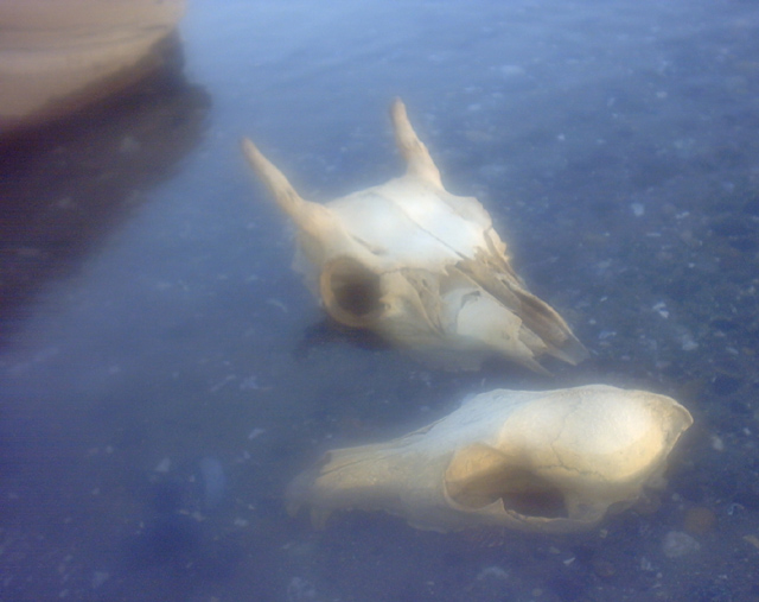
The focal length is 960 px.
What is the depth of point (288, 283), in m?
0.623
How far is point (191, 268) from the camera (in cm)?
64.5
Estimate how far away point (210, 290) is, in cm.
62.5
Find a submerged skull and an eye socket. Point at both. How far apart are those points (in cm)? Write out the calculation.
Submerged skull: at (508, 463), depth ≈ 47.5 cm
Eye socket: at (501, 483), depth ≈ 47.7 cm
Offset across the image ≈ 1.1 cm
Depth offset = 47.7 - 47.5 = 0.2 cm
Distance = √(offset across the image² + depth offset²) = √(1.1² + 0.2²) = 1.1 cm
